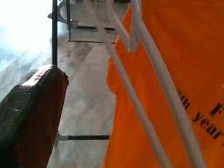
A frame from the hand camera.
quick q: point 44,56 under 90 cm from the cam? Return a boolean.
False
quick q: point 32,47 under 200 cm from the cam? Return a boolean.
True
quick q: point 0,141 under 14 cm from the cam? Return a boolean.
True
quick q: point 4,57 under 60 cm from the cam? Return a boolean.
False
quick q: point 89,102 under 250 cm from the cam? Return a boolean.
True
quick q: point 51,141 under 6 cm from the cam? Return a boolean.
False
